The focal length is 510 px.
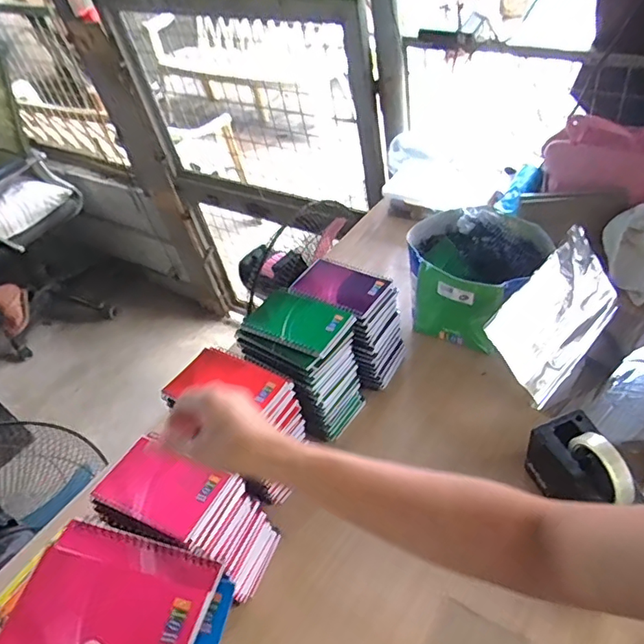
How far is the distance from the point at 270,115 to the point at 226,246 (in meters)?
0.81

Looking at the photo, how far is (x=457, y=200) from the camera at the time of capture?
1.46 m

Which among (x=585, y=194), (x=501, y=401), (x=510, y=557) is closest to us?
(x=510, y=557)

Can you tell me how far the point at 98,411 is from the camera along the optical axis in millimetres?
2471

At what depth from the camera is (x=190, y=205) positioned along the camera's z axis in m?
2.27

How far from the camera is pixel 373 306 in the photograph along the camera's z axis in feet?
2.46

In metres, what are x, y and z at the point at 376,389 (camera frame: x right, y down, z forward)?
(0.094, 0.113, 0.847)

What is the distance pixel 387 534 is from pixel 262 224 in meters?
1.84

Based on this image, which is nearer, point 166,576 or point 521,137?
point 166,576

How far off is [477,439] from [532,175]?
0.68m

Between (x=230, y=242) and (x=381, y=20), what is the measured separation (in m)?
1.29

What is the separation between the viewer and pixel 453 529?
36.2cm

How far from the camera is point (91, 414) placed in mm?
2538

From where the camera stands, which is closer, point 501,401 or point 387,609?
point 387,609

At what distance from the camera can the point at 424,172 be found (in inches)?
57.27

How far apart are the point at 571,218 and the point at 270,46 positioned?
94.5 centimetres

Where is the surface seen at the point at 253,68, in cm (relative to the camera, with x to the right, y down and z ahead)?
(-18.5, -72.6, 158.0)

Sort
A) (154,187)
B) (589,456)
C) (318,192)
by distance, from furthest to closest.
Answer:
(154,187), (318,192), (589,456)

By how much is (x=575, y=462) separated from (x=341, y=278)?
420 mm

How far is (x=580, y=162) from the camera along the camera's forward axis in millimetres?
1076

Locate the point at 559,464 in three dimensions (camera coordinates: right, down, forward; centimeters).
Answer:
(29.3, 17.6, 59.2)

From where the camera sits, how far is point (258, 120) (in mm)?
1706

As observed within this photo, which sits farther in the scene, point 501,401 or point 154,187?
point 154,187
